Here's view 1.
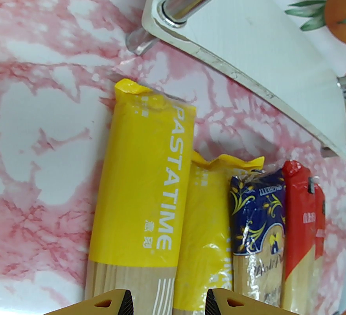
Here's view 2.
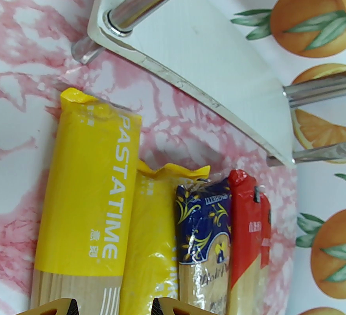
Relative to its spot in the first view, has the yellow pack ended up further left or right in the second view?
left
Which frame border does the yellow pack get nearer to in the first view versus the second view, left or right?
right
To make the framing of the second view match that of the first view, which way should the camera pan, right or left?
left
